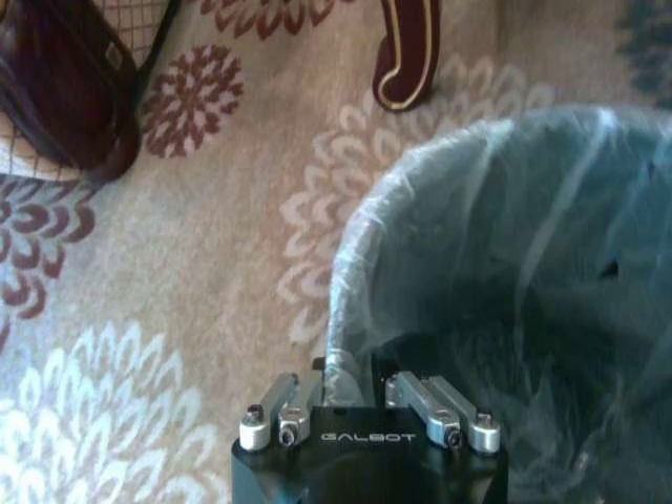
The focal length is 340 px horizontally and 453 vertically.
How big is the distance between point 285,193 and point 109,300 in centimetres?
27.6

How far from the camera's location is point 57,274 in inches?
20.42

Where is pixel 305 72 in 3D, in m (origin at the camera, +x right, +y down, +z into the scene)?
(-0.058, -0.218, 0.546)

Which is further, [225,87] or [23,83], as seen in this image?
[225,87]

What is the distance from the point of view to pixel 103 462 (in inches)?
15.66

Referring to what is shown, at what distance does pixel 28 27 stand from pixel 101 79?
9.4 centimetres

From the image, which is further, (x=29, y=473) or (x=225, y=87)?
(x=225, y=87)

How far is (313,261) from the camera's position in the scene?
426mm

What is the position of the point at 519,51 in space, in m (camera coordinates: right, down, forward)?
(0.290, -0.246, 0.550)

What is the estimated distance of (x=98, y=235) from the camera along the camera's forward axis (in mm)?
529

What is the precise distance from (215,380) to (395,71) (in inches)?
14.95

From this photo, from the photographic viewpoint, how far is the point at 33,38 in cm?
42.7

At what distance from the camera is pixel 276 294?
1.383 ft

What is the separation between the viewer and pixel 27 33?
16.59 inches

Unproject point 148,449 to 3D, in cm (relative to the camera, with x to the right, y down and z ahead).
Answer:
(-22.3, 17.1, 39.0)

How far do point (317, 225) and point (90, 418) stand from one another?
0.339m

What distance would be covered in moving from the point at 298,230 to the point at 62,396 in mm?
352

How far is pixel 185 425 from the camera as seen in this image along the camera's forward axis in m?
0.391

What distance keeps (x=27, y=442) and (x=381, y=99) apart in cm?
57.8

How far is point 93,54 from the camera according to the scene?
50.0cm

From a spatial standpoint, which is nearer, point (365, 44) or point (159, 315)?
point (159, 315)
